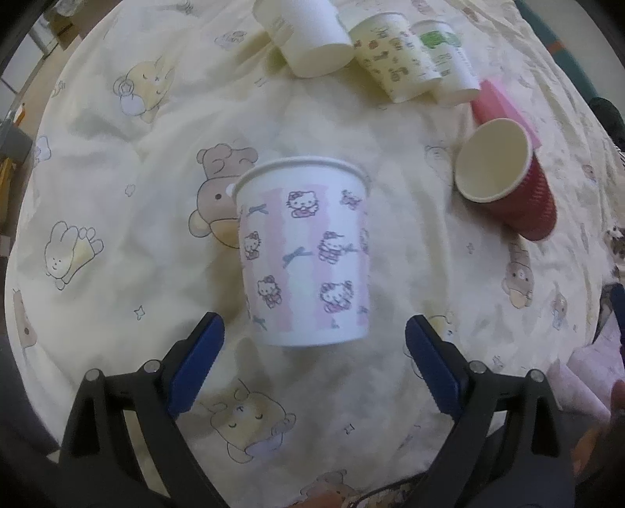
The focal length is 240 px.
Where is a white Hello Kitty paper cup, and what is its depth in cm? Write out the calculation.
Position in the image: (302, 208)
Edges: (296, 157), (317, 345)
Apparent size = √((317 − 296)² + (345 − 157)²) = 189 px
Real size ≈ 7.3 cm
Distance = focal length × real size ÷ apparent size = 240 × 7.3 ÷ 189 = 9.3 cm
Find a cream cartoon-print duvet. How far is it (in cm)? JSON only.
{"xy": [172, 97], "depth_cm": 14.3}
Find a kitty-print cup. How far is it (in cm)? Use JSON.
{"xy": [393, 55], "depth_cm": 13.4}
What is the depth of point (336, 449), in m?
0.13
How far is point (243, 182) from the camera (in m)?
0.10
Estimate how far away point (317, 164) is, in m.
0.09
